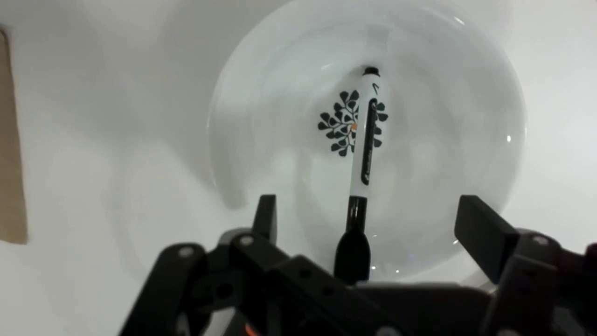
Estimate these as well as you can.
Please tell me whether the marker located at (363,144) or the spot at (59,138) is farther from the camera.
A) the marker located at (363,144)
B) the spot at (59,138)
B
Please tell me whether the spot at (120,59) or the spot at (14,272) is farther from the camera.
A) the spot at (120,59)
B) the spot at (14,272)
B
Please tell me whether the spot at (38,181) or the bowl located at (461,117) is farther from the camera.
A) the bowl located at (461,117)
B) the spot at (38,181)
B
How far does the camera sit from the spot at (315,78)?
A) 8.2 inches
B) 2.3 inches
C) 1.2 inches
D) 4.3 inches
A
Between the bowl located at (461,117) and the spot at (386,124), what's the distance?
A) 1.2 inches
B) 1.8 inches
B
